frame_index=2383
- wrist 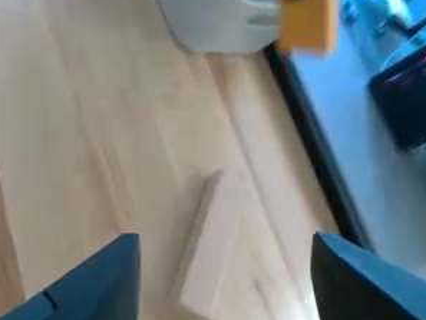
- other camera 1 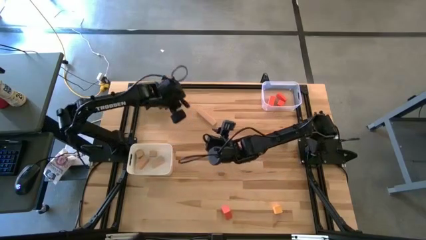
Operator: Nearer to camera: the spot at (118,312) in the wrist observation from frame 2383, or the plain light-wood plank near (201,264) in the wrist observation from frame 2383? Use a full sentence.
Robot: The spot at (118,312) in the wrist observation from frame 2383 sits closer.
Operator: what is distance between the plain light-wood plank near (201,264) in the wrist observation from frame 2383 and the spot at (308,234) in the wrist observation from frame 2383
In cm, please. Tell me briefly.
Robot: Approximately 15.3cm.
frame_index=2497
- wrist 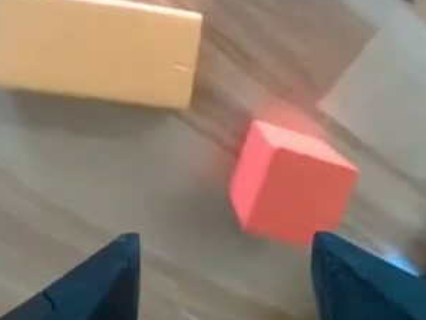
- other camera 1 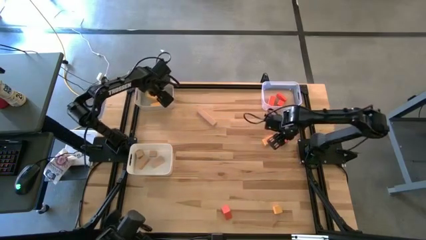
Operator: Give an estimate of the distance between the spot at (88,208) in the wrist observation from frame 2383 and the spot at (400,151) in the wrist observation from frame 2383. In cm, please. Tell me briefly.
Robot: Close to 289.9cm.
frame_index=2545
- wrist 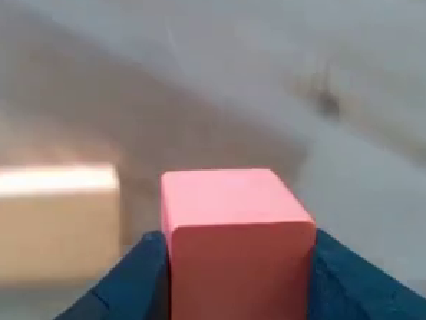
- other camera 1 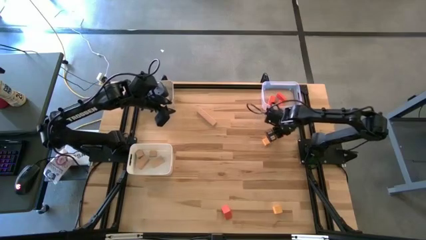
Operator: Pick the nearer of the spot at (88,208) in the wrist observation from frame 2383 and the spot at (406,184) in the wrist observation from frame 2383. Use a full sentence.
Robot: The spot at (88,208) in the wrist observation from frame 2383 is nearer.
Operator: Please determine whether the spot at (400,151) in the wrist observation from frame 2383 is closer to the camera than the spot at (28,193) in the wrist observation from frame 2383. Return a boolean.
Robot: False
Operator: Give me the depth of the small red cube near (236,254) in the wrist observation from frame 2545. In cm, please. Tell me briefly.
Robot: Somewhere near 9.4cm.
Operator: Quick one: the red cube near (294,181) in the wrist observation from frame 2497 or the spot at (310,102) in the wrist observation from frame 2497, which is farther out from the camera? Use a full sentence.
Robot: That's the spot at (310,102) in the wrist observation from frame 2497.
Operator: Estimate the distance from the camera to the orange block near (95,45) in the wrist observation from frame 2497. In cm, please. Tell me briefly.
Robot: It's 14.0cm away.
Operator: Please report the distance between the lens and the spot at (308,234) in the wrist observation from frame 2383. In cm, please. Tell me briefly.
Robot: Close to 44.8cm.
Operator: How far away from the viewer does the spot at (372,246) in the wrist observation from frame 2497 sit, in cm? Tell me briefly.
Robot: The depth is 19.7cm.
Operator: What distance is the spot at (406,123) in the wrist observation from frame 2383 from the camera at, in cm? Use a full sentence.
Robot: The camera is 292.0cm from the spot at (406,123) in the wrist observation from frame 2383.
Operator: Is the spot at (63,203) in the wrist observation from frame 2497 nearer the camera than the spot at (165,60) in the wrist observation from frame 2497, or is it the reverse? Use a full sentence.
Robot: The spot at (165,60) in the wrist observation from frame 2497 is the nearer one.
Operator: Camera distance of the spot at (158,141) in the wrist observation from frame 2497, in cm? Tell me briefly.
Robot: It's about 16.9cm away.
